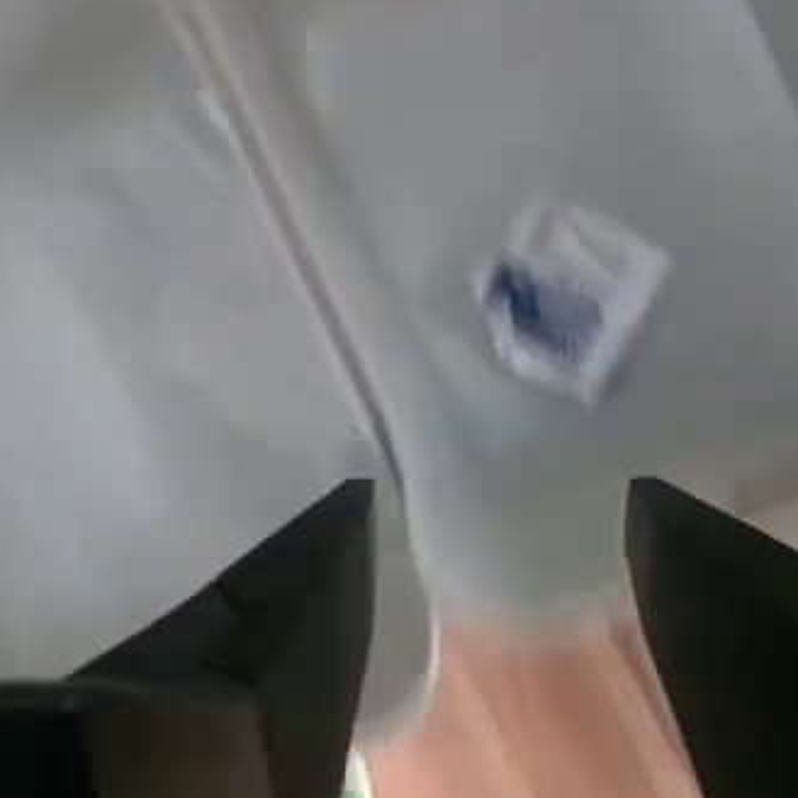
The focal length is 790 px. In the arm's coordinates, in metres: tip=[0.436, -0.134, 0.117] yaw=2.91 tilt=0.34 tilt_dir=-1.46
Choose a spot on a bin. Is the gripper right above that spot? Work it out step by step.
Bin: at (789, 225)
Going straight down, the gripper lands at: (526, 424)
Error right in the image ≈ 0.070 m
Error up in the image ≈ 0.055 m
Image right, in the arm's axes = (cos(yaw), sin(yaw)) = (cos(2.91), sin(2.91)) = (-0.973, 0.230)
Image up, in the arm's axes = (-sin(yaw), cos(yaw)) = (-0.230, -0.973)
Move = error right · image right + error up · image up = 0.070 · (-0.973, 0.230) + 0.055 · (-0.230, -0.973) = (-0.081, -0.037) m
Target = tip + move = (0.436, -0.134) + (-0.081, -0.037) = (0.355, -0.171) m
Distance to move = √((-0.081)² + (-0.037)²) = 0.089 m
Lined up (within 0.02 m)? 0.089 ≥ 0.02, so no
